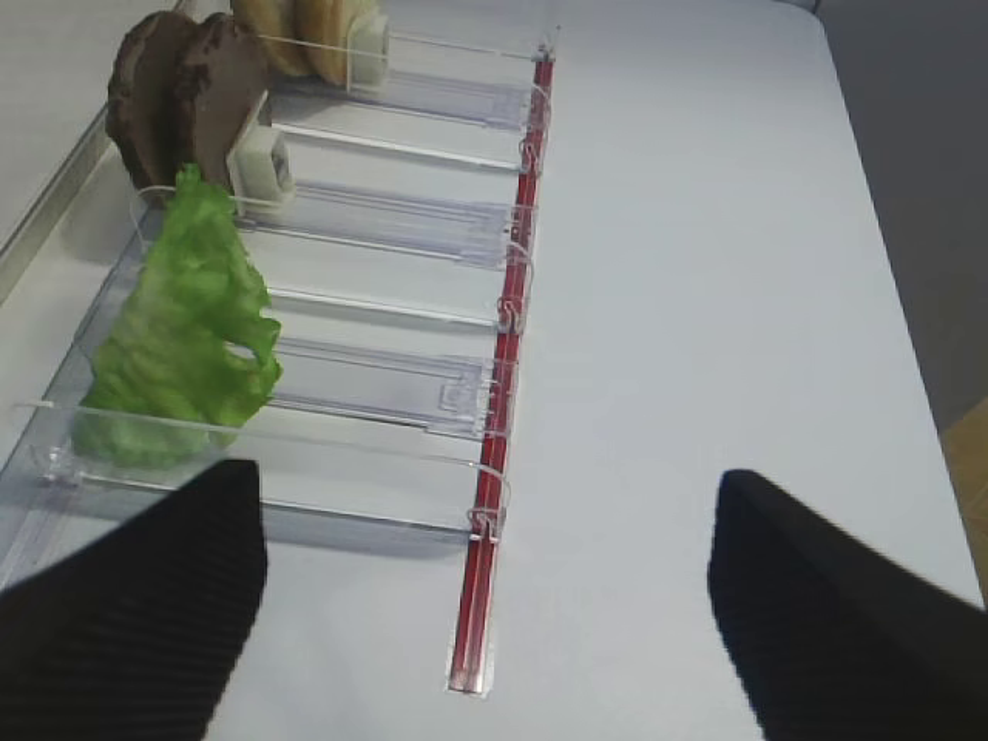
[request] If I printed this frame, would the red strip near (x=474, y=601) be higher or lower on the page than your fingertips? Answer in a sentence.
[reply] The red strip near (x=474, y=601) is lower in the frame.
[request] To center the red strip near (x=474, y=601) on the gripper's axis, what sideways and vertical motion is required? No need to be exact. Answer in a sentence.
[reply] Move the gripper 1 cm to the left and 12 cm down.
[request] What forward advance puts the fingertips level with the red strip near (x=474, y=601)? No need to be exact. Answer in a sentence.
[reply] The along-axis distance from the fingertips to the red strip near (x=474, y=601) works out to 12 cm.
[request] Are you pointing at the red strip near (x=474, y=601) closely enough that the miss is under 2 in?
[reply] no
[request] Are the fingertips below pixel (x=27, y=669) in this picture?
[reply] No.
